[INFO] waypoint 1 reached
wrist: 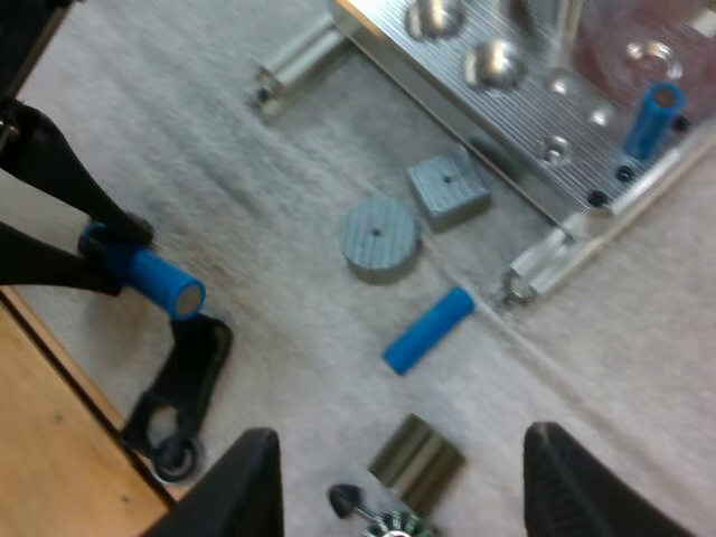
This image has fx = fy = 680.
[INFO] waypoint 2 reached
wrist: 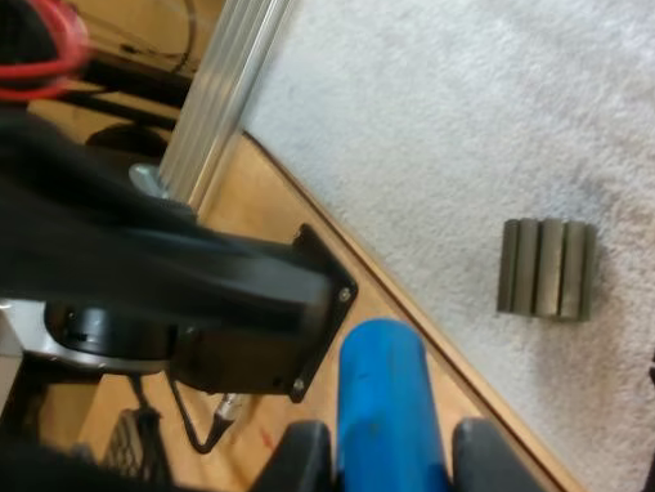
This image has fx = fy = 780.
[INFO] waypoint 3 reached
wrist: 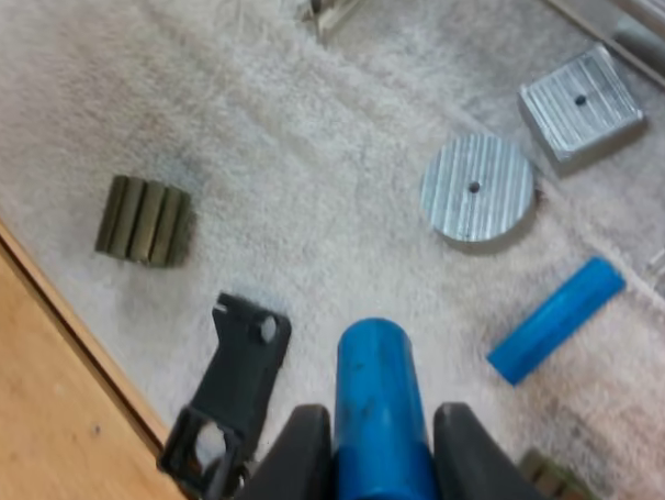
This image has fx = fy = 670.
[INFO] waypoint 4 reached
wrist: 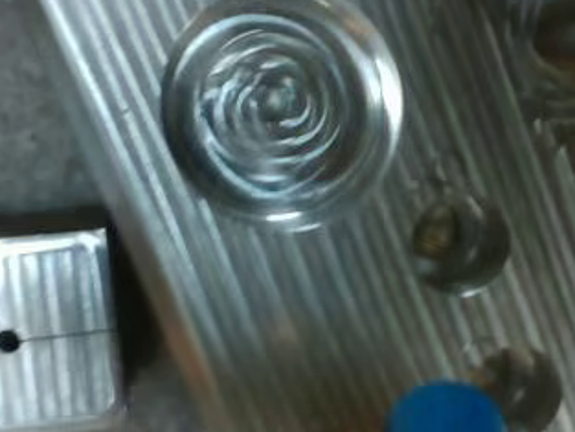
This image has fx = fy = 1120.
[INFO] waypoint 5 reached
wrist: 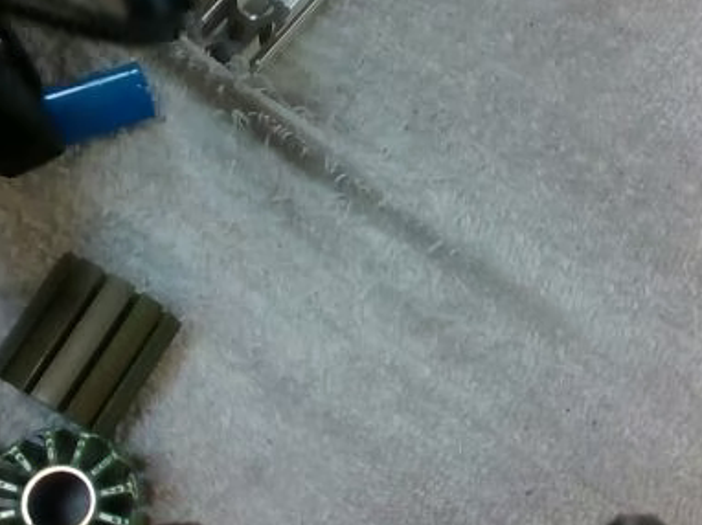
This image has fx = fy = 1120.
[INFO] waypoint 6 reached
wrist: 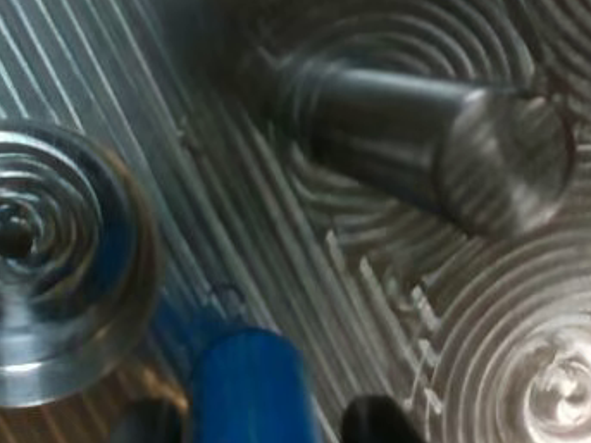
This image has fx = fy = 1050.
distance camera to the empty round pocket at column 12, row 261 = 5.9 inches
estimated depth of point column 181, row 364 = 6.0 inches
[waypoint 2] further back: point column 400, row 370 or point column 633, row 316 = point column 633, row 316
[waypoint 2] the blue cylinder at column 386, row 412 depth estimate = 4.3 inches
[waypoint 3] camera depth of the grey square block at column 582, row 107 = 11.0 inches
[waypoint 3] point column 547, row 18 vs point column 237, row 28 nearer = point column 547, row 18
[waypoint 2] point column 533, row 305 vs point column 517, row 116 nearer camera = point column 533, row 305
